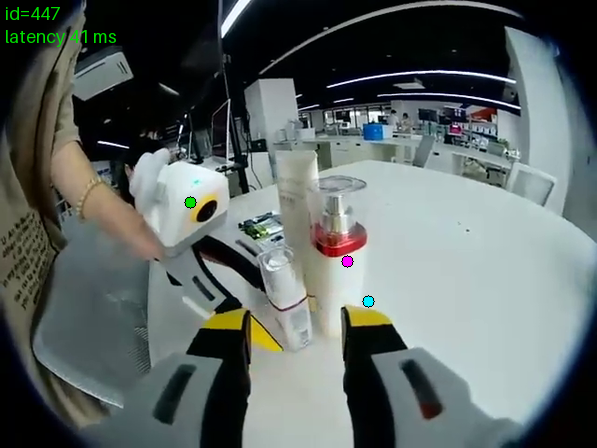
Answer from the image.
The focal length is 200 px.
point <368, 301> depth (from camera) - 8.9 inches
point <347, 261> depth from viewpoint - 5.5 inches
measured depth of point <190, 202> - 5.0 inches
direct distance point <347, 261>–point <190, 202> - 4.8 inches
